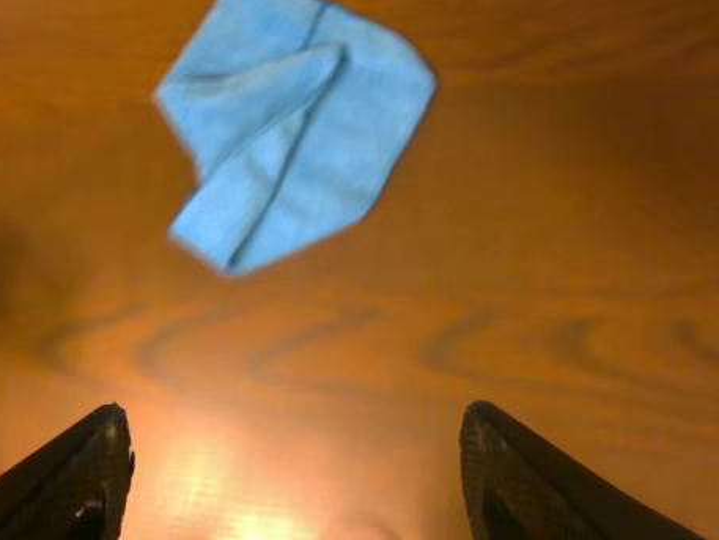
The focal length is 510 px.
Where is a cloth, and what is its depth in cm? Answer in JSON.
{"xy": [294, 92], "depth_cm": 41.7}
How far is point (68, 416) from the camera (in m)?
0.44
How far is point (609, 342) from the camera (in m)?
0.36
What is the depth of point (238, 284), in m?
0.43
